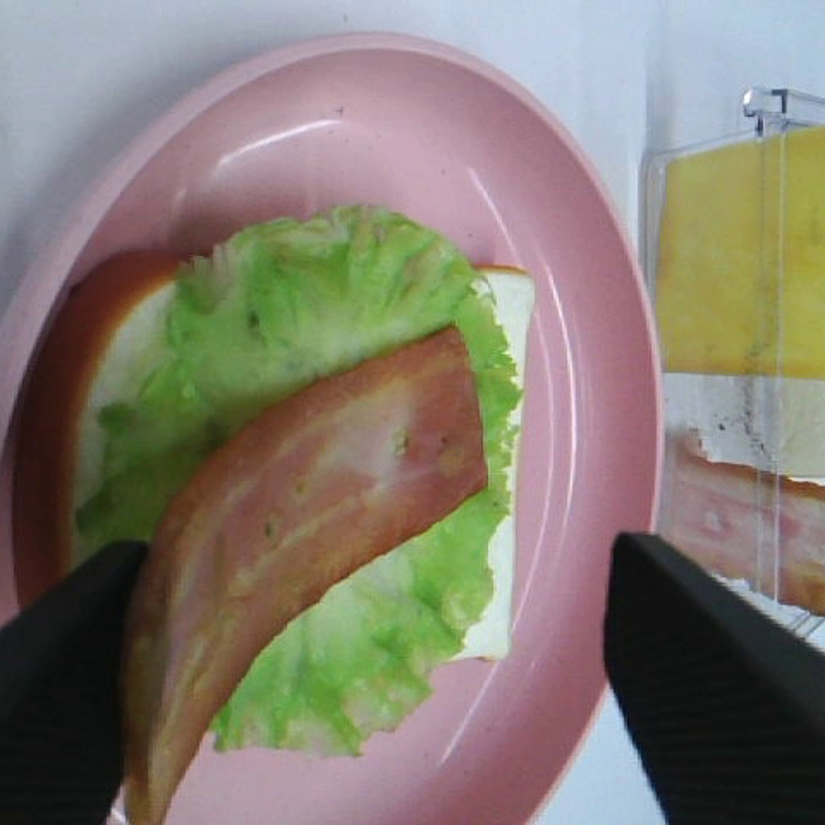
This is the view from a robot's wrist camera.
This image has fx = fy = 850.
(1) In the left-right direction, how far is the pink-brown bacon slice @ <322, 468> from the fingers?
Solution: 0.01 metres to the left.
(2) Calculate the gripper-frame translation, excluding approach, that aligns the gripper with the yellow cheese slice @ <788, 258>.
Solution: 0.14 metres to the right, then 0.01 metres up.
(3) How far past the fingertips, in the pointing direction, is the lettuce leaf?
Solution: 0.06 metres.
